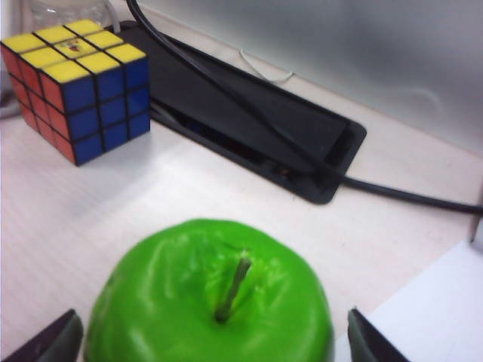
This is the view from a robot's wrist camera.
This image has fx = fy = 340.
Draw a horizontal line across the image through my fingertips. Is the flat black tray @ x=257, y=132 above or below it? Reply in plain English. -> The flat black tray @ x=257, y=132 appears above the fingertips in the image.
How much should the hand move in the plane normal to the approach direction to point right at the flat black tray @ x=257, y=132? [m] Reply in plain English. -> The in-plane displacement from the gripper axis to the flat black tray @ x=257, y=132 amounts to 0.014 metres right and 0.021 metres down.
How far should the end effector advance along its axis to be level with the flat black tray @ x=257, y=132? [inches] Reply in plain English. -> The approach-axis offset between the TCP and the flat black tray @ x=257, y=132 is 6.8 inches.
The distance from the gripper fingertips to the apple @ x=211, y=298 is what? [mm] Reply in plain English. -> The distance from the fingertips to the apple @ x=211, y=298 is 4 millimetres.
